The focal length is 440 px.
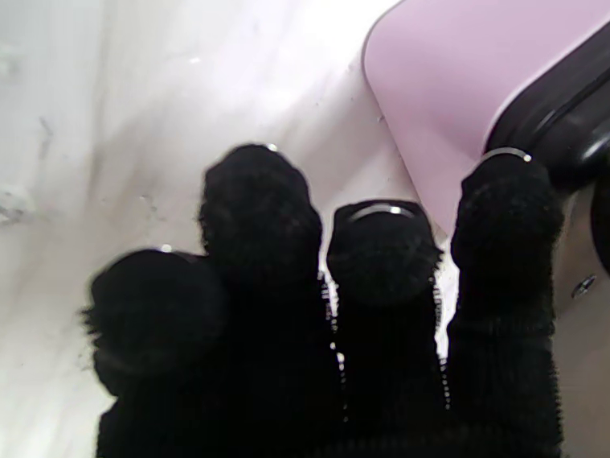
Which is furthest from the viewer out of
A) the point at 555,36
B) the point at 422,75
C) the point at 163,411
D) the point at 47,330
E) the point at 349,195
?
the point at 349,195

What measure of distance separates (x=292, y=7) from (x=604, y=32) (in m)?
0.080

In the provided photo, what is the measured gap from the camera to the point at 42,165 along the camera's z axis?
0.406 feet

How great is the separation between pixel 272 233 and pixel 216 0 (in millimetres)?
77

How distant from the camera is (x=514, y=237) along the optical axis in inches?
2.66

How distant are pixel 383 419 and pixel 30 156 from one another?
0.349 feet

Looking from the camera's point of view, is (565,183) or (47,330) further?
(47,330)

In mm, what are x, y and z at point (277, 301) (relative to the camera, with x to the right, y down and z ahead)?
(-4, 11, 72)

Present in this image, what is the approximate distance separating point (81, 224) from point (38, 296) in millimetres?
28

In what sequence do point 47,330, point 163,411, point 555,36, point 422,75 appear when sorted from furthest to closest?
point 47,330, point 422,75, point 555,36, point 163,411

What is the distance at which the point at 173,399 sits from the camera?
0.214 ft

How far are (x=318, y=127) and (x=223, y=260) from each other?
92mm

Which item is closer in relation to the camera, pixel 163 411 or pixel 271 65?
pixel 163 411

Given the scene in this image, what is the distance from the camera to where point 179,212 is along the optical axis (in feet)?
0.491

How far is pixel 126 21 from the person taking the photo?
0.364ft

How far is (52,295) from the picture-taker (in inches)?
5.85

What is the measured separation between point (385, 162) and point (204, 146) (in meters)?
0.073

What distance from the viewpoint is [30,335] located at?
0.507 ft

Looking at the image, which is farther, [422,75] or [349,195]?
[349,195]

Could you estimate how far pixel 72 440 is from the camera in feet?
0.637

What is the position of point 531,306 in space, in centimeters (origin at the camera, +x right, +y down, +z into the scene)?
(4.0, 1.4, 7.3)

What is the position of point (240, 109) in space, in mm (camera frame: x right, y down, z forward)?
(-18, -36, 136)

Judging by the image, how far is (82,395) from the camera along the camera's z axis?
181 mm
